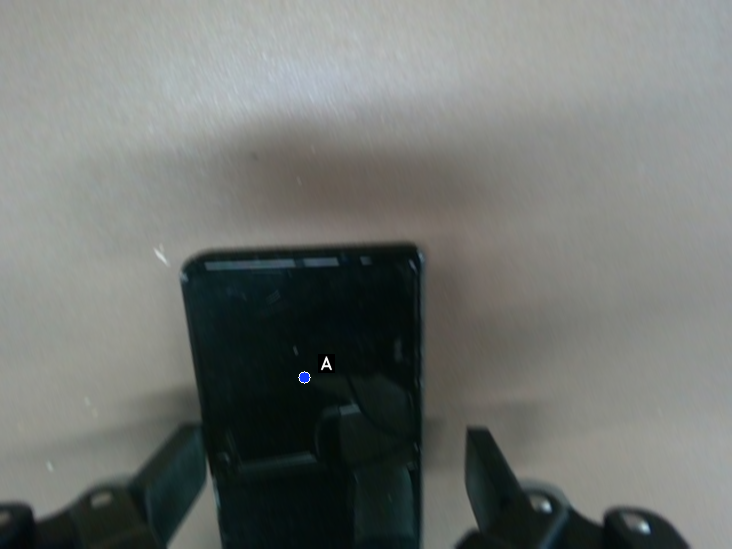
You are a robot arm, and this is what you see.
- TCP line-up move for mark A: Left: 0.010 metres, up: 0.031 metres.
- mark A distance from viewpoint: 0.139 metres.
